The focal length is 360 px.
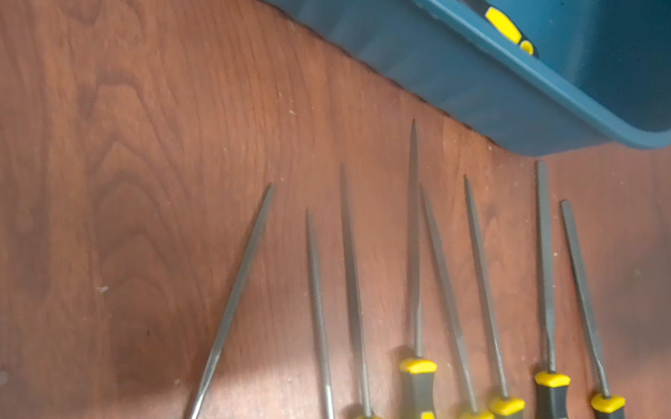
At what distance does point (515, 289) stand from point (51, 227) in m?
0.232

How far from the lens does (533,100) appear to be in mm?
157

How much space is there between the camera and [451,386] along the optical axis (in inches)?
7.64

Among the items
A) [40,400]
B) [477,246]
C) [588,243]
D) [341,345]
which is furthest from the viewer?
[588,243]

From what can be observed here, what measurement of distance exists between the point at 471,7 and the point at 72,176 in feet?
0.655

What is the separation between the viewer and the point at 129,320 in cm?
14.1

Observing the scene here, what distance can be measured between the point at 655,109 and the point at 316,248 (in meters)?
0.174

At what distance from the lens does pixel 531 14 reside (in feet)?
0.759

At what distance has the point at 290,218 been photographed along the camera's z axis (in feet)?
0.558

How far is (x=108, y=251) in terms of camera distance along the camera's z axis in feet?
0.463

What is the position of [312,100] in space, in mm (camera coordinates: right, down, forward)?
(-12, -48, 180)

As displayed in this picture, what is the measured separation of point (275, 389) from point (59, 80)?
0.493ft

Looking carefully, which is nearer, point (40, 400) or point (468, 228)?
point (40, 400)

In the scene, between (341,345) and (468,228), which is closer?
(341,345)

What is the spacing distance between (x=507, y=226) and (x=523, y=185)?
0.026 metres

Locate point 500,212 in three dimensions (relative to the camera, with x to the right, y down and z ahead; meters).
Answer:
(0.093, 0.003, 0.216)

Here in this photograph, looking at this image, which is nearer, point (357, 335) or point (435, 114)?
point (357, 335)

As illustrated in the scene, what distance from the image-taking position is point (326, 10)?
0.503ft

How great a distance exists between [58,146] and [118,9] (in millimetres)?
59

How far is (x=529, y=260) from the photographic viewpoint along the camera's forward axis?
22.1cm

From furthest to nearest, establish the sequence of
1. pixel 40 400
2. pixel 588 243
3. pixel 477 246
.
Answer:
pixel 588 243 → pixel 477 246 → pixel 40 400

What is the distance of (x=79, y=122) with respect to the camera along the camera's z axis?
14.3 centimetres

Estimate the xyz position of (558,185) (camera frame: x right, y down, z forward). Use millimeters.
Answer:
(136, -13, 234)
